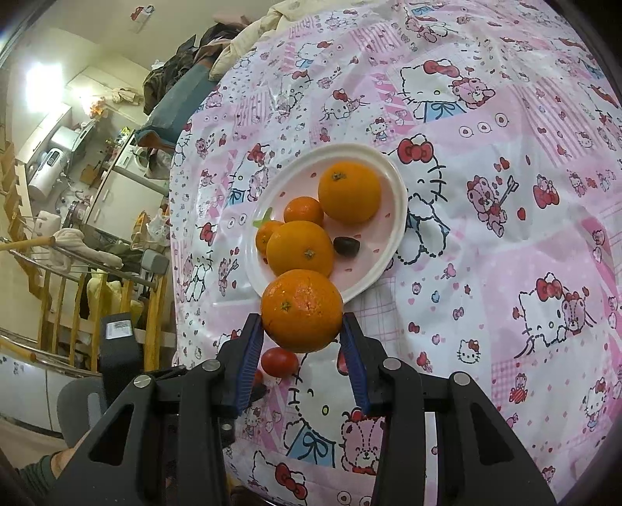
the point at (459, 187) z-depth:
16.7 centimetres
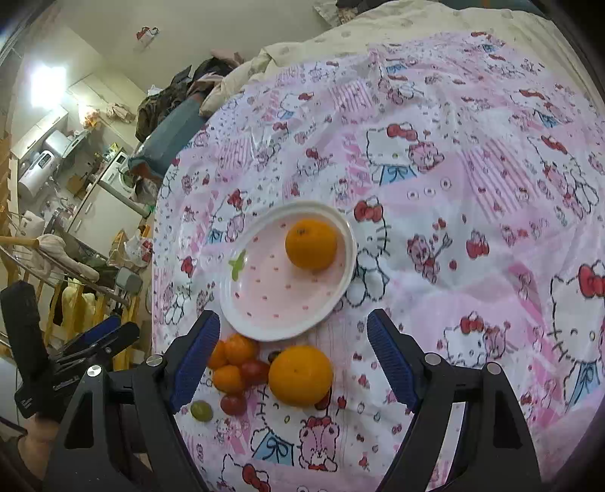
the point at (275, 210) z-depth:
35.1 centimetres
